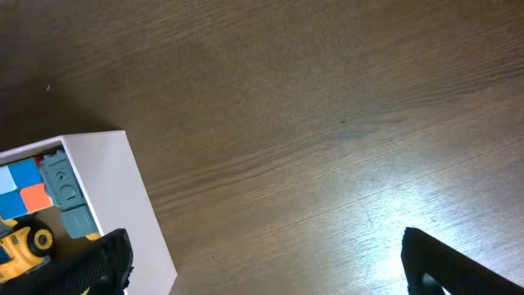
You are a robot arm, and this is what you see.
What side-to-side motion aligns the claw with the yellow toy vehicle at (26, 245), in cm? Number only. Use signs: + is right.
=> -24.2
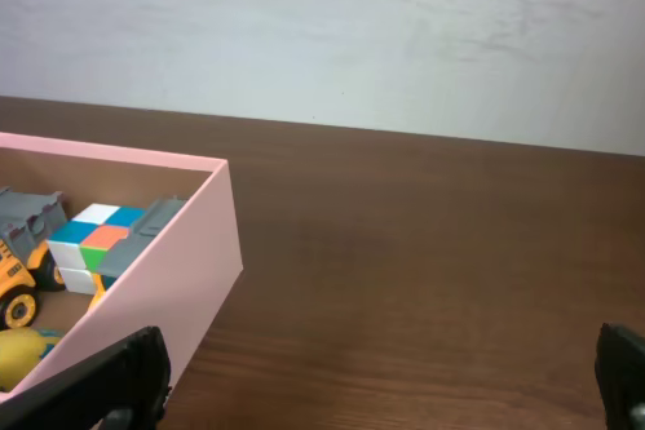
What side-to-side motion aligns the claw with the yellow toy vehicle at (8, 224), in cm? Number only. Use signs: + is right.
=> -24.2
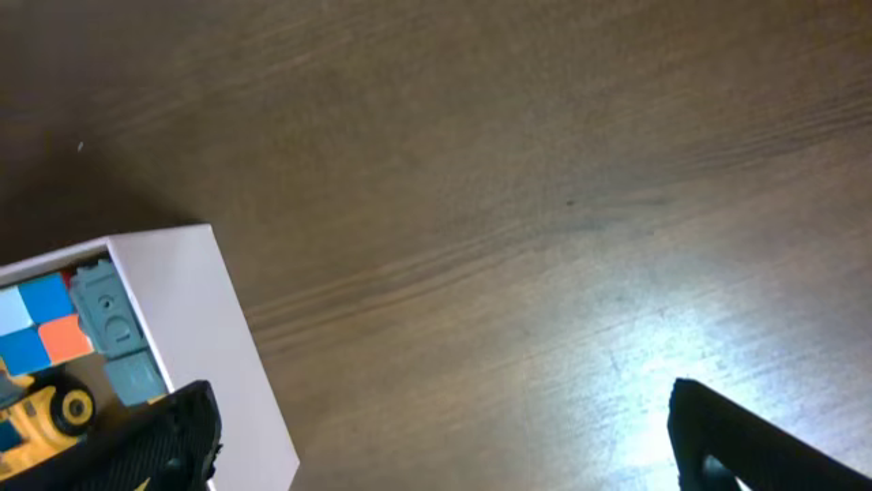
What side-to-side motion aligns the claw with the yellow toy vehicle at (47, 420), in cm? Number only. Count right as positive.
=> -23.9
